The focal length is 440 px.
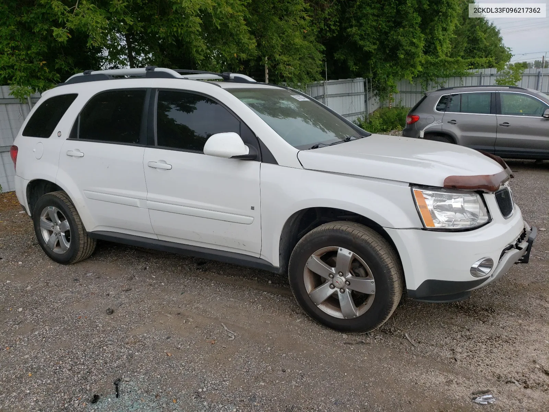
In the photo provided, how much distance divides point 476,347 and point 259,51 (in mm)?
9630

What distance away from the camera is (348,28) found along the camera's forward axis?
1628cm

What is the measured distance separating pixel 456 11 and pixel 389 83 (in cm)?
336

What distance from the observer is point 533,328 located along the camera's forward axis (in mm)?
3314

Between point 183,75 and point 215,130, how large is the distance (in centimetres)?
92

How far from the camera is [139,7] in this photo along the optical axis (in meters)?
7.69

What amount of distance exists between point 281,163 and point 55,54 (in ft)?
22.0

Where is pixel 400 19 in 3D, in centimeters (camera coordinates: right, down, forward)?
(446, -661, 1571)

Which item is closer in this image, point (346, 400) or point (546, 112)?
point (346, 400)

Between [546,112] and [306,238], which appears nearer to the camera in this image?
[306,238]

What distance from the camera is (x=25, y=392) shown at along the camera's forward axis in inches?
108

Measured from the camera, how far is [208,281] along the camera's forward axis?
14.1ft

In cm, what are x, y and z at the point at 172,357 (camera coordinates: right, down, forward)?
(-70, 104, 306)

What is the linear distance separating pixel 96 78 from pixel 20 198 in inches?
64.4

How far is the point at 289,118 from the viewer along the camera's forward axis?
379 cm

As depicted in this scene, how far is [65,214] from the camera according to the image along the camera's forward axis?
452cm

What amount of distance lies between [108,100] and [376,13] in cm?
1385

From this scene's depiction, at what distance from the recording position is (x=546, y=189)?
741 cm

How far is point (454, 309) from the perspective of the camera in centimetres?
366

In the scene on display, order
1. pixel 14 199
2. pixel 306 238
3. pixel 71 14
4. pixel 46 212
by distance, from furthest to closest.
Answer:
pixel 14 199
pixel 71 14
pixel 46 212
pixel 306 238

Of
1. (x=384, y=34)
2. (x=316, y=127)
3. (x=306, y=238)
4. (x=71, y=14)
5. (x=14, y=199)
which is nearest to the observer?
(x=306, y=238)

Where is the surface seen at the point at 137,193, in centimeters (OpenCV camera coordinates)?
(-124, -12, 399)

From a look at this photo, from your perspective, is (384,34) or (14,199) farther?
(384,34)
